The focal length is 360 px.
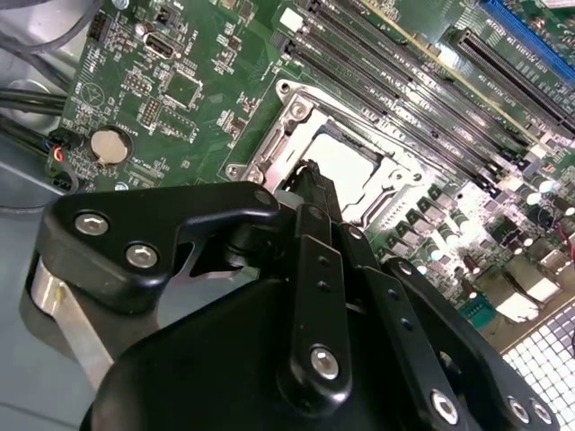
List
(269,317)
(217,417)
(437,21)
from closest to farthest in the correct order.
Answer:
(217,417) < (269,317) < (437,21)

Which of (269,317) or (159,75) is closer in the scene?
(269,317)

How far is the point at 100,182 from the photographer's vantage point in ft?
0.708

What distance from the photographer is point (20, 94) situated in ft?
0.651

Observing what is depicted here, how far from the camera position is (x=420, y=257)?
242 mm

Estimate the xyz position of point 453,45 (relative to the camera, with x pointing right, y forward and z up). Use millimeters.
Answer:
(83, 176, 84)

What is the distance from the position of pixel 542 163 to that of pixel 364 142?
11.1cm

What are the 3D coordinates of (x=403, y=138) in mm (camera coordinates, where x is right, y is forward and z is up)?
(66, 201, 42)

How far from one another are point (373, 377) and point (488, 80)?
17.6 cm

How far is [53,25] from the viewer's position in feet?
0.613

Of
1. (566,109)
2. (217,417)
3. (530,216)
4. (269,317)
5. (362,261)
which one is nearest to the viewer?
(217,417)

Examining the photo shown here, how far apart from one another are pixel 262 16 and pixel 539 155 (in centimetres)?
16.0

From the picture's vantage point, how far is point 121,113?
0.641ft

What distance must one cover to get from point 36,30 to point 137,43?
60 millimetres

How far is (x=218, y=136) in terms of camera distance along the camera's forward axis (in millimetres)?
202

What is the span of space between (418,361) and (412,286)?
0.131 feet

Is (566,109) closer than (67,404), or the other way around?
(67,404)

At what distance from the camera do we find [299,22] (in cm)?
15.9

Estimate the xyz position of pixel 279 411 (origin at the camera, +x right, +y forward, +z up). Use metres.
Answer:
(-0.001, 0.060, -0.034)

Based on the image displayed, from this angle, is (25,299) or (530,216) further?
(530,216)

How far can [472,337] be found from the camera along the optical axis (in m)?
0.100

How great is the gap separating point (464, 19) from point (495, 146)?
71 mm

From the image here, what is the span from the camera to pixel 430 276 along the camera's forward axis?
25.0cm
